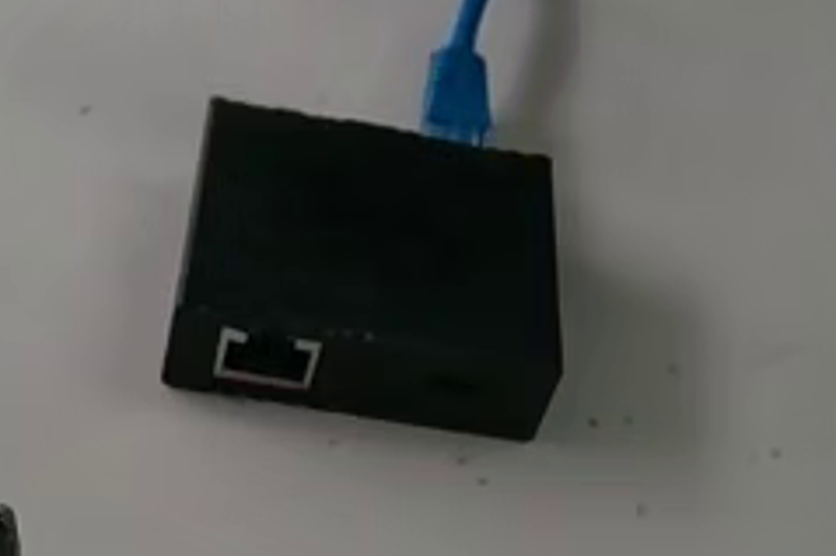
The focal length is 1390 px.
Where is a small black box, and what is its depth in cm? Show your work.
Position in the image: (369, 274)
Endpoints: (185, 241), (557, 305)
Size in the image = √((557 - 185)² + (305 - 241)²) = 377 px
True size ≈ 5.5 cm
Depth = focal length × true size / size in the image = 1390 × 5.5 / 377 = 20.3 cm
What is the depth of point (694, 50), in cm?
27.3
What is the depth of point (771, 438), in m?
0.220
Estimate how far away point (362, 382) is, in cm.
20.2
